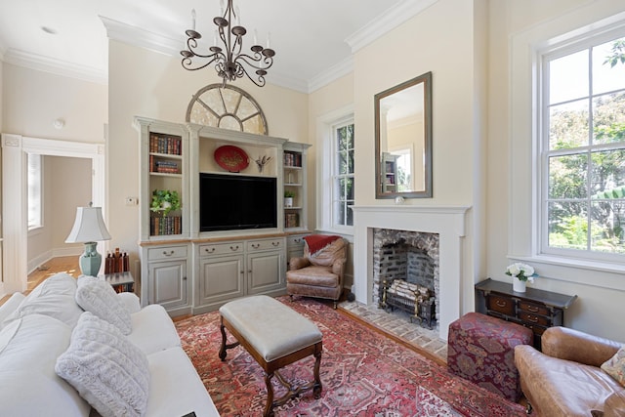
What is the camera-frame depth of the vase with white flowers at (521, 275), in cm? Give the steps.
Edge pixels: (511, 263), (525, 292)
Actual size across the line of sight ≈ 26.0 cm
Size in pixels = sqrt((525 - 511)^2 + (292 - 263)^2) = 32 px
Focal length ≈ 270 px
Distance from the camera = focal length * actual size / size in pixels = 270 * 26.0 / 32 = 219.4 cm
